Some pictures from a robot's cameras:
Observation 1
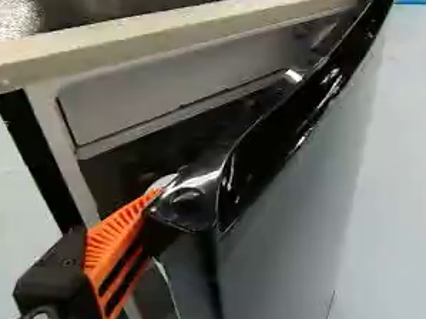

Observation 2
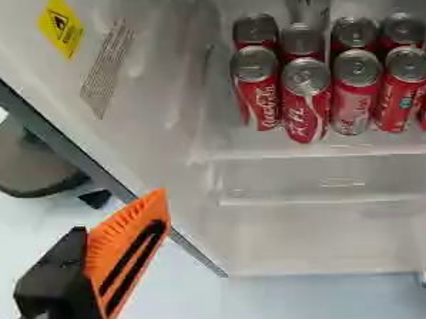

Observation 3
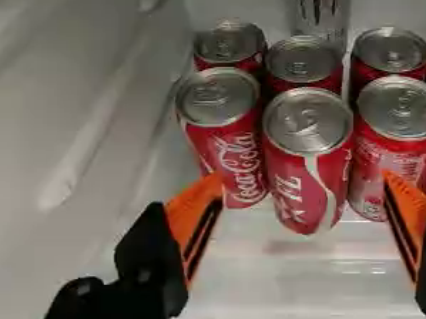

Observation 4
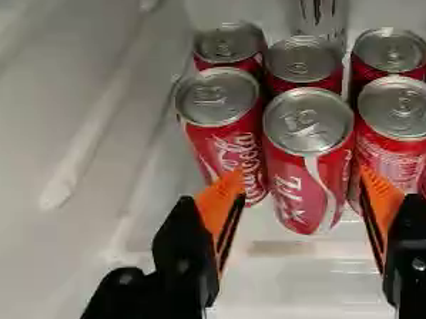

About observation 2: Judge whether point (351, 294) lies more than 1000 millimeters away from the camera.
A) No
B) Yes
A)
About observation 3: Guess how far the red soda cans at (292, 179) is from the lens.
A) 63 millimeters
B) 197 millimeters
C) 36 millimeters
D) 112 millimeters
B)
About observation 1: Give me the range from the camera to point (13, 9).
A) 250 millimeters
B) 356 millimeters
B)
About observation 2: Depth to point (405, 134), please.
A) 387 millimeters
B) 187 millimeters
A)
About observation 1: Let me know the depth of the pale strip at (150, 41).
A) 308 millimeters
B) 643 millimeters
A)
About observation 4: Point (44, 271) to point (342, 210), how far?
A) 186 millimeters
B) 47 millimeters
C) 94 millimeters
A)
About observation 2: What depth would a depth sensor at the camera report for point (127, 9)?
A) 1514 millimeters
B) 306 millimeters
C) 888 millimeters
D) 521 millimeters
B)
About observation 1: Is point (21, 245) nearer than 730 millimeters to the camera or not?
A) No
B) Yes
A)
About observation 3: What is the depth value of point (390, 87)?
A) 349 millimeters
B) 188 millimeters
B)
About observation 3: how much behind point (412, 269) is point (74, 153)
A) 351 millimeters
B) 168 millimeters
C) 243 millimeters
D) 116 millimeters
D)
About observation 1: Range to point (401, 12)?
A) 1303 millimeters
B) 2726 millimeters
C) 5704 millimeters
B)
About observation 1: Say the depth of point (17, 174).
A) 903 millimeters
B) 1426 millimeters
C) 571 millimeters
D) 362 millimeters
B)
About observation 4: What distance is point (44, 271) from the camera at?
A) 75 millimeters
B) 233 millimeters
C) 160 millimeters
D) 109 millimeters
B)
